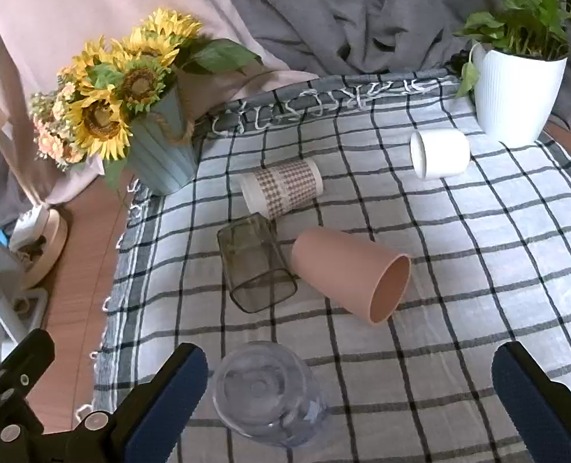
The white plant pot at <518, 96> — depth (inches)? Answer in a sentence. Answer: The estimated depth of the white plant pot at <518, 96> from the camera is 14.6 in.
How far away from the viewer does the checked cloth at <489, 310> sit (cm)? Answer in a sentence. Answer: Measured from the camera, the checked cloth at <489, 310> is 30.5 cm away.
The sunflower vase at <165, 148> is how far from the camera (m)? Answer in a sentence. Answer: Relative to the camera, the sunflower vase at <165, 148> sits at a depth of 0.498 m.
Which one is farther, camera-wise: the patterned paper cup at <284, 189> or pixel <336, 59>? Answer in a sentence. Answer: Between the patterned paper cup at <284, 189> and pixel <336, 59>, the object deeper in the scene is pixel <336, 59>.
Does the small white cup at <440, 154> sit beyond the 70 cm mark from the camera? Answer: No.
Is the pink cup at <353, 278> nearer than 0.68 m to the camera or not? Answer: Yes.
